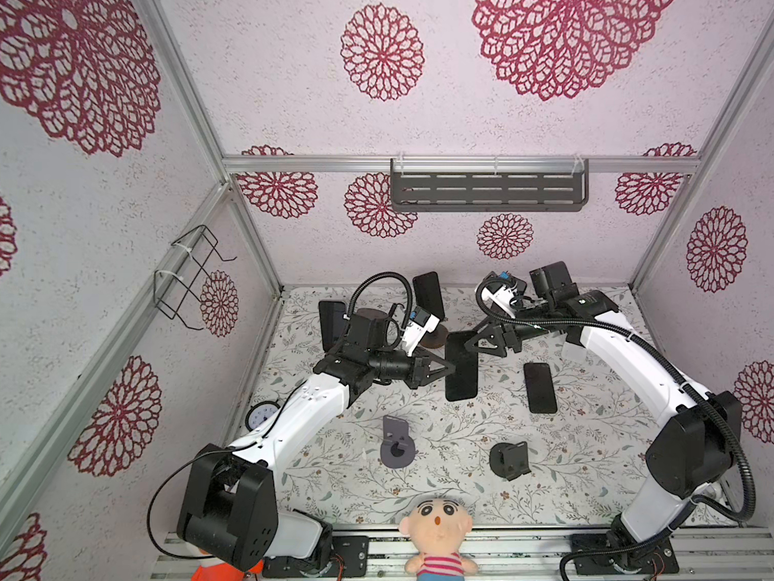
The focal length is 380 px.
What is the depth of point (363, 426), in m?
0.936
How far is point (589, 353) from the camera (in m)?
1.069
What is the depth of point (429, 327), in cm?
71.6
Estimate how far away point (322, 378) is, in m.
0.583
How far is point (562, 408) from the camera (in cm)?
96.8
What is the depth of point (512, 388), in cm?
100.6
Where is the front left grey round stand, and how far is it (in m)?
(397, 448), 0.846 m
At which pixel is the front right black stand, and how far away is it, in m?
(505, 455), 0.803 m
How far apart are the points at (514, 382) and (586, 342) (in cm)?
44.2
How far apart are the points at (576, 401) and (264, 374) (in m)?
0.832
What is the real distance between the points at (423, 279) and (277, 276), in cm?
55.2
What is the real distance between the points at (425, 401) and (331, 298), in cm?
47.7
